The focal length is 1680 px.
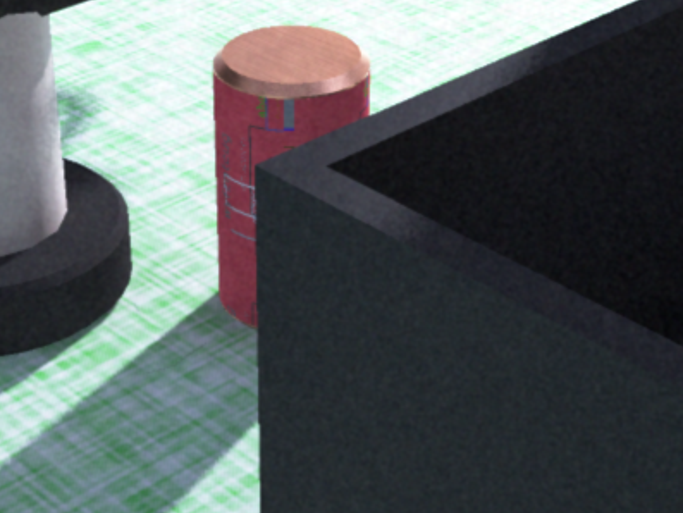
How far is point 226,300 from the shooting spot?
0.746 m

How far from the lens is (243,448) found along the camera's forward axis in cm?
67.1

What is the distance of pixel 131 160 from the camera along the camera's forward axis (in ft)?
2.880

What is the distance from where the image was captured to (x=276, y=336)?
0.431 meters

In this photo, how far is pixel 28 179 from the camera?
0.719 meters

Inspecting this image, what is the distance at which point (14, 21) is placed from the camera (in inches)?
26.88

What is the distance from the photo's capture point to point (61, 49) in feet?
3.266

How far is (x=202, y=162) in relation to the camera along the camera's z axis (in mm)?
877

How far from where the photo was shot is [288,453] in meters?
0.447
